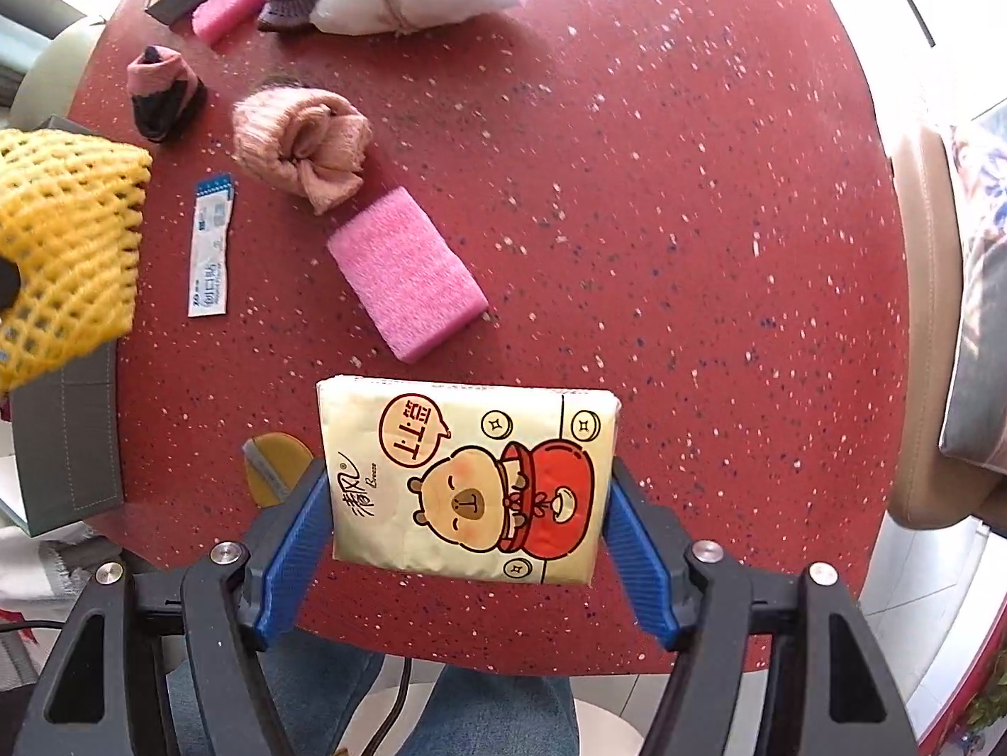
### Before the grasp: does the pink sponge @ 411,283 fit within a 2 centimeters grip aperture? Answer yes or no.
No

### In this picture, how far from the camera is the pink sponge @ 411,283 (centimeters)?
18.3 centimeters

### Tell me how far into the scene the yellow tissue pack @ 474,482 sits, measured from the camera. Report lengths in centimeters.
9.7 centimeters

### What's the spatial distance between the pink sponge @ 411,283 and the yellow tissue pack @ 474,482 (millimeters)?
107 millimeters

